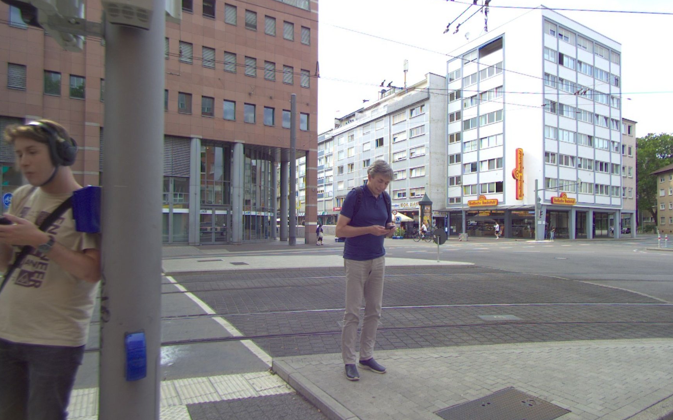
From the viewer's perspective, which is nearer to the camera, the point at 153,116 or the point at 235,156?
the point at 153,116

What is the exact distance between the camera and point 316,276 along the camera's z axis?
1079cm

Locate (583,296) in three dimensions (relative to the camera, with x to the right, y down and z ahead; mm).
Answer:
(5094, 1722, 7718)

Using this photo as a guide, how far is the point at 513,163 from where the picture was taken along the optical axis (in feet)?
140

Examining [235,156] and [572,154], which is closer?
[235,156]

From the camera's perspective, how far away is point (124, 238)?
1648 mm

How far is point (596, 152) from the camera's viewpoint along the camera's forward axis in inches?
1861

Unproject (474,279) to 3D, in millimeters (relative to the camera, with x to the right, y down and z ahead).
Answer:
(3674, 1783, 10075)

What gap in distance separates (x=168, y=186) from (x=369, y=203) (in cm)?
2378

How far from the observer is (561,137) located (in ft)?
144

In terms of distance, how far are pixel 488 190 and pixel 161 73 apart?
162 ft

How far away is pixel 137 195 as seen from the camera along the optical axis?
5.65ft

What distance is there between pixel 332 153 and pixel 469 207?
33.2 m

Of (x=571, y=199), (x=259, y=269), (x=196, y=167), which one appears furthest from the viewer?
(x=571, y=199)

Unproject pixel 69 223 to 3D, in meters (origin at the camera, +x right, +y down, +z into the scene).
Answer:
(-1.17, 0.06, 1.72)

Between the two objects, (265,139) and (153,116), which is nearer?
(153,116)

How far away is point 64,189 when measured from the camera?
6.02 ft

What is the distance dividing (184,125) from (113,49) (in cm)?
2528

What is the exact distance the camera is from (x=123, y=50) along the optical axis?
1.73 meters

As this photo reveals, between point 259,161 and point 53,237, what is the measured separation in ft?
94.2

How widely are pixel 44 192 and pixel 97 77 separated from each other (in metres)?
0.58

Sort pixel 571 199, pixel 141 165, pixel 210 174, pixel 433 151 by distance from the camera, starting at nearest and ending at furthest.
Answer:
1. pixel 141 165
2. pixel 210 174
3. pixel 571 199
4. pixel 433 151

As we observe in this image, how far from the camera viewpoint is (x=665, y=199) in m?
76.6
